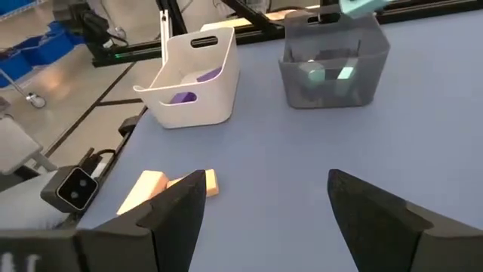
| gripper line-up move for the white bin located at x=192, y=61 | Left by 116 mm / up by 26 mm. |
| gripper line-up move for the teal block located at x=351, y=10 | Right by 89 mm / up by 86 mm. |
| the teal block located at x=351, y=10 depth | 223 mm. |
| forward distance from fingertips along the approach axis to the white bin | 428 mm. |
